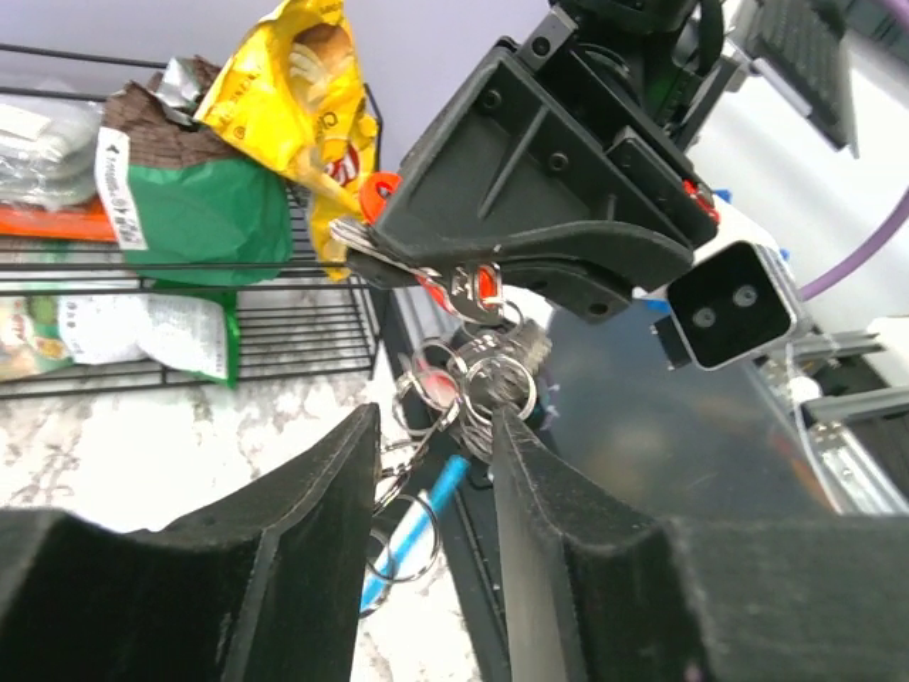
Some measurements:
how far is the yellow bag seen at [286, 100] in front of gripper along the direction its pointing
32.6 centimeters.
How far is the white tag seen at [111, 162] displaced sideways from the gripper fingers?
Left: 23.0 centimeters.
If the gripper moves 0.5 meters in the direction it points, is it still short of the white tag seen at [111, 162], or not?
No.
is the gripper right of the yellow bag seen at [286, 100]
Yes.
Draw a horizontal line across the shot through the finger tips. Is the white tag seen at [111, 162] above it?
Yes.
